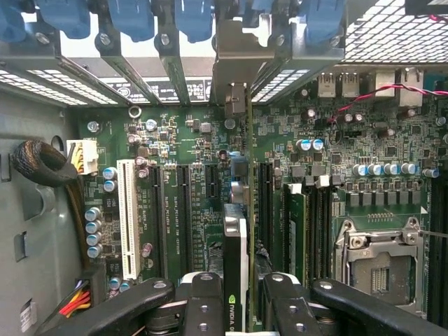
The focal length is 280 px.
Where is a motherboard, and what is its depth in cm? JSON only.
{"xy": [343, 185], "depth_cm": 21.8}
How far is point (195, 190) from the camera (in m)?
0.210
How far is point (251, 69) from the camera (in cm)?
11.0
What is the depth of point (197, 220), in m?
0.212
